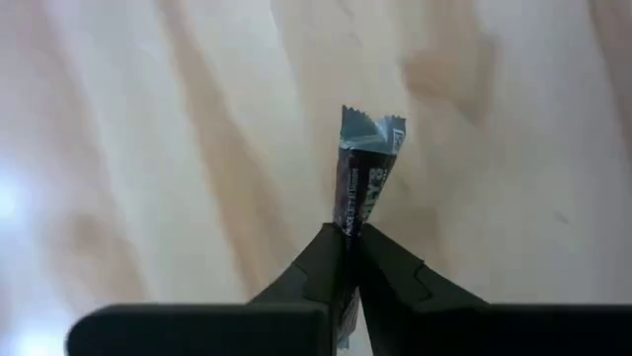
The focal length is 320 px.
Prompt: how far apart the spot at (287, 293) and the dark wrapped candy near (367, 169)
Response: 4.1 centimetres.

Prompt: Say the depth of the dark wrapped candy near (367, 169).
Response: 8.8 centimetres.

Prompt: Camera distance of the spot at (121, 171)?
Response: 13.4 centimetres.

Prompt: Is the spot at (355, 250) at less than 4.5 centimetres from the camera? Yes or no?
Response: No.

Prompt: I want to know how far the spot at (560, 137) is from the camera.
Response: 12.7 centimetres.

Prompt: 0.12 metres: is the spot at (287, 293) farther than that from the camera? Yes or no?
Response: No.

